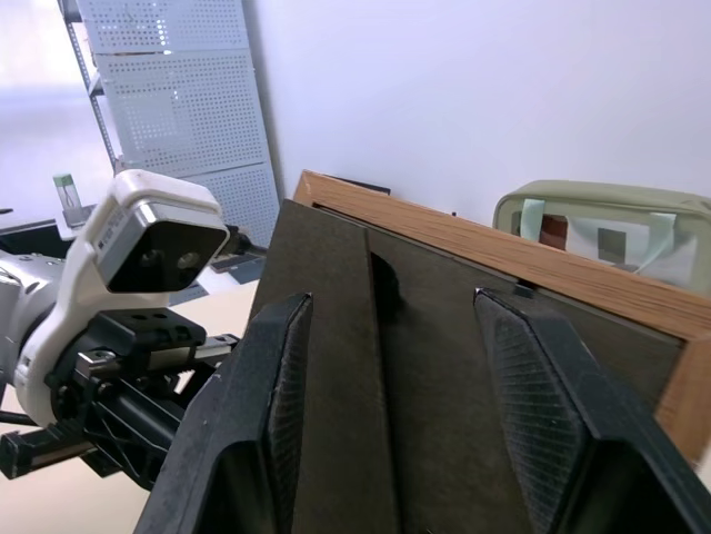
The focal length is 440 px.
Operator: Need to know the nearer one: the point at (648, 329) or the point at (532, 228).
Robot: the point at (648, 329)
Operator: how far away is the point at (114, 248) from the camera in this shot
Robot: 15 centimeters
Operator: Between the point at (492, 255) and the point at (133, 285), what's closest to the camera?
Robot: the point at (492, 255)
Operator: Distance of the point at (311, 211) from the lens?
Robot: 15 centimeters
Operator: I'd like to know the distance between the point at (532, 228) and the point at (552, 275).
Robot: 63 centimeters
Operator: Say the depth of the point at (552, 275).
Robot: 11 centimeters
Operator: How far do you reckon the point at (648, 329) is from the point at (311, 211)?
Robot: 10 centimeters
